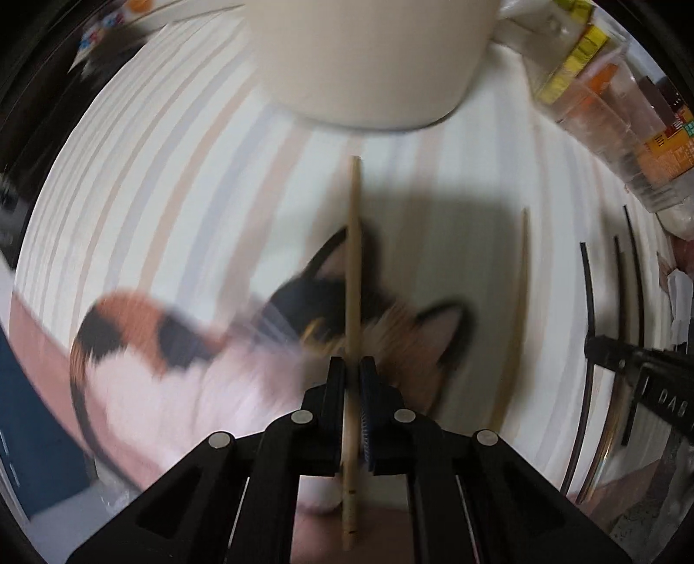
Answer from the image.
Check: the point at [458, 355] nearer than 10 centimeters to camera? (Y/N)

N.

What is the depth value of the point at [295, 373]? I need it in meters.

0.140 meters.

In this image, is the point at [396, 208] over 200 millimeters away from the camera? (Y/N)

N.

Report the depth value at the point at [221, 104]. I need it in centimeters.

17.3 centimeters.

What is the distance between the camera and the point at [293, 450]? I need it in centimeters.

5.8 centimeters.

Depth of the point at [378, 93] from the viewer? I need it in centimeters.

14.1 centimeters.

